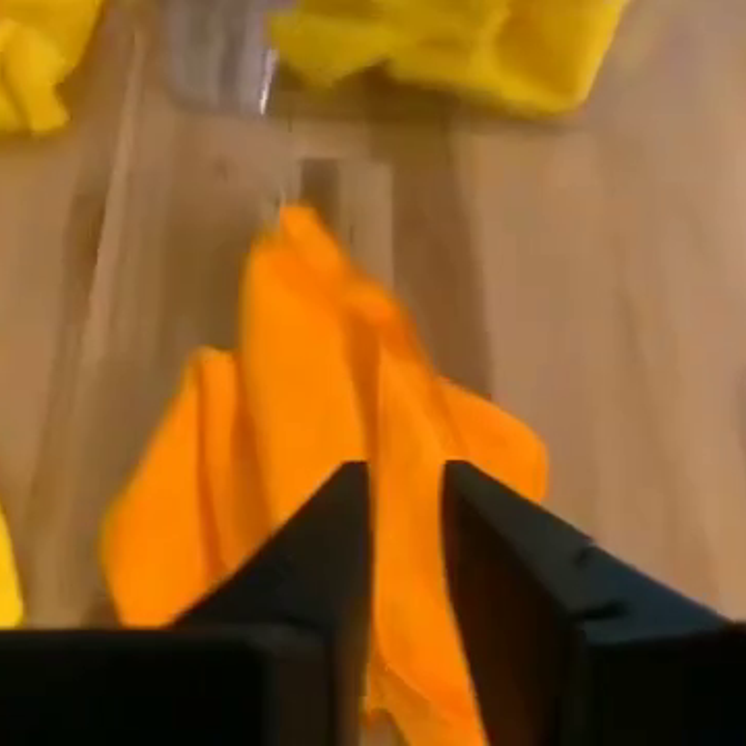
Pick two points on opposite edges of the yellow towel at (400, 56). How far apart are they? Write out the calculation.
True size ≈ 15.6 cm
Endpoints: (280, 56), (604, 56)
Apparent size = 604 − 280 = 324 px
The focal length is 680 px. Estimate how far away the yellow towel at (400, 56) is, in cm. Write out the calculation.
Distance = focal length × true size ÷ apparent size = 680 × 15.6 ÷ 324 = 32.7 cm
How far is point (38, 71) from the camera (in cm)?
30.1
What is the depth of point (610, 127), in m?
0.351
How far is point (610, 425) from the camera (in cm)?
29.1
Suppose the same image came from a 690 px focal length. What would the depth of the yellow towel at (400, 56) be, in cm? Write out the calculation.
Distance = focal length × true size ÷ apparent size = 690 × 15.6 ÷ 324 = 33.2 cm
